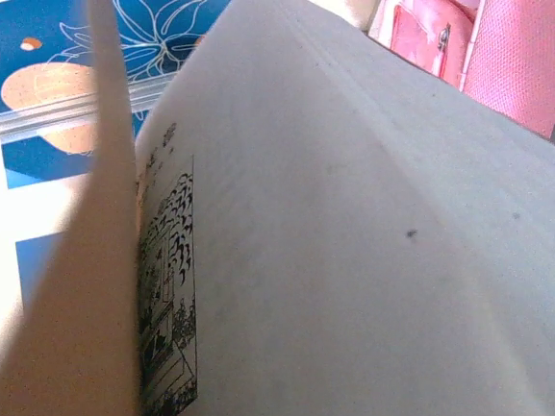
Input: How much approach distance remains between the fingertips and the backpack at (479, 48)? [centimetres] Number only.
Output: 17.2
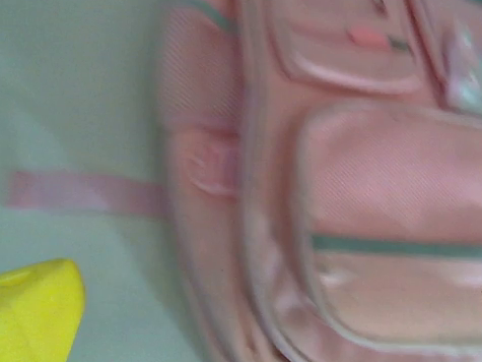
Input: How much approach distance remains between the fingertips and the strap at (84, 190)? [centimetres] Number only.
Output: 15.5
